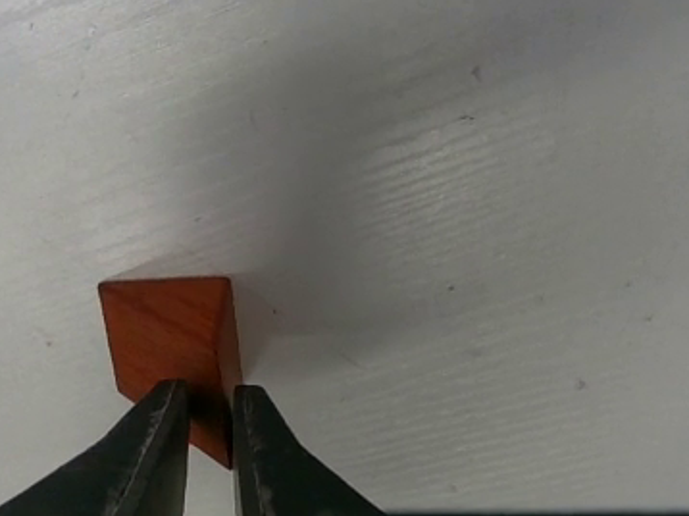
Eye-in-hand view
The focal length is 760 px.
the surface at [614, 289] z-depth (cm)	16.2
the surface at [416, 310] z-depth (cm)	16.2
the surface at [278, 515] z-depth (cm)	7.9
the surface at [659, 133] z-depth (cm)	14.9
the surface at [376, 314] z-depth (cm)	16.2
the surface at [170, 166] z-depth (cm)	14.6
